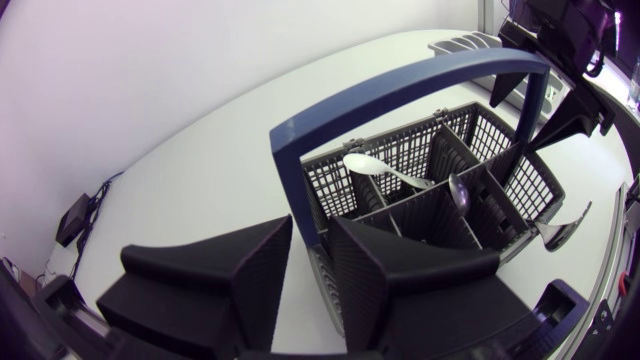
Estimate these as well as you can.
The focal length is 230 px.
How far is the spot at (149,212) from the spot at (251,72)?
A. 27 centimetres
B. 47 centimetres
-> B. 47 centimetres
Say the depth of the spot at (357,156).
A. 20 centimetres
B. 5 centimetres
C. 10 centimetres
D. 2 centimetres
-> A. 20 centimetres
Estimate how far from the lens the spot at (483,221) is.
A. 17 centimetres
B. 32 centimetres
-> A. 17 centimetres
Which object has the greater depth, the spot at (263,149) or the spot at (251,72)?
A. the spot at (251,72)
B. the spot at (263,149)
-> A. the spot at (251,72)
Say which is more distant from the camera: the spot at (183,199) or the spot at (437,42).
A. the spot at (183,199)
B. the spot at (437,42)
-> B. the spot at (437,42)
